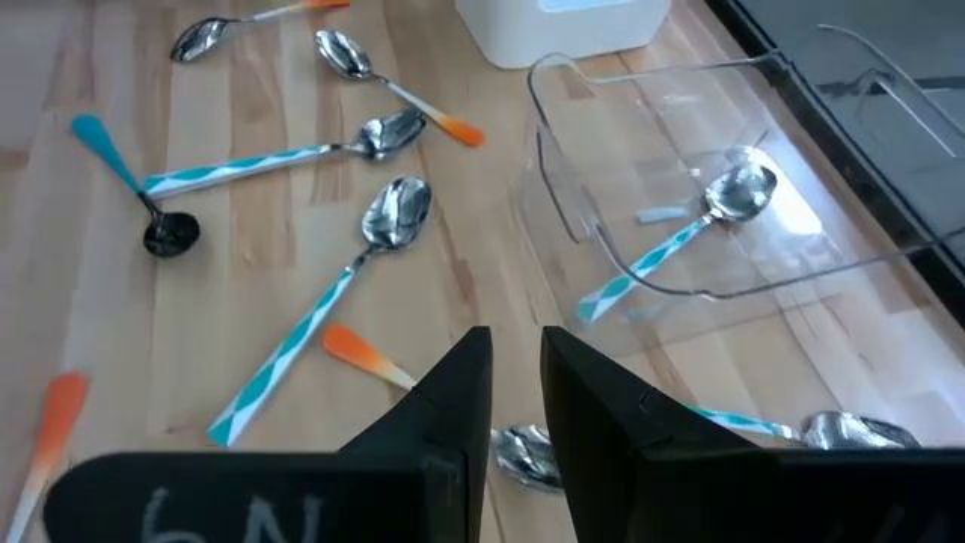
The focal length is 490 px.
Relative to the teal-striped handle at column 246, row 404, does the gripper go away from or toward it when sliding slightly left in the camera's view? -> toward
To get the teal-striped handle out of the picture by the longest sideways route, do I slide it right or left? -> right
